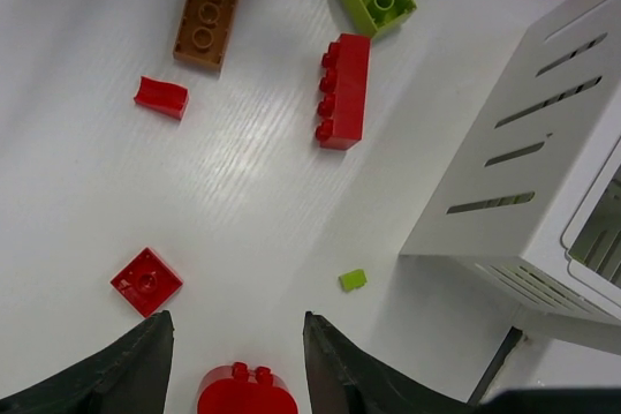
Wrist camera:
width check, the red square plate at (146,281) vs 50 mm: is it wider no
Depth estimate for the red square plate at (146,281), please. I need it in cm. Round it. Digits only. 28
